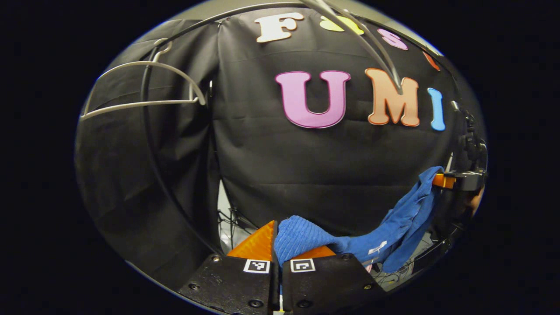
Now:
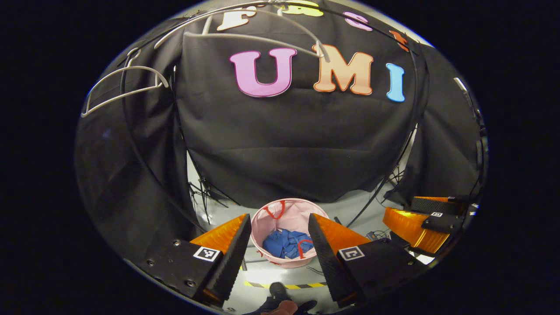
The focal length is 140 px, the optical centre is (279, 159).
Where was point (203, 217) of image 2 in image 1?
[227, 243]
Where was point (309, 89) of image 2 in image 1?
[363, 121]
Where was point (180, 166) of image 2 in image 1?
[211, 195]
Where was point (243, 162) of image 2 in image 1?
[284, 197]
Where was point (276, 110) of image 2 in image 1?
[327, 144]
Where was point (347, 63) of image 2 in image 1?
[398, 91]
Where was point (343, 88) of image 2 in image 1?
[395, 120]
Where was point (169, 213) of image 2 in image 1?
[191, 241]
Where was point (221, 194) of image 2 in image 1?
[250, 224]
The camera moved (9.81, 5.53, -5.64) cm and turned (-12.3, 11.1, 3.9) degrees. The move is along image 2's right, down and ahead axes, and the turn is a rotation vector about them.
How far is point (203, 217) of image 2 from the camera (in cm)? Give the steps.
In image 1: (227, 243)
Lens distortion: too large to triangulate
Depth by eye ~ 104.6 cm
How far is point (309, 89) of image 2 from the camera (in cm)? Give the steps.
In image 1: (363, 121)
Lens distortion: too large to triangulate
Depth by eye ~ 55.3 cm
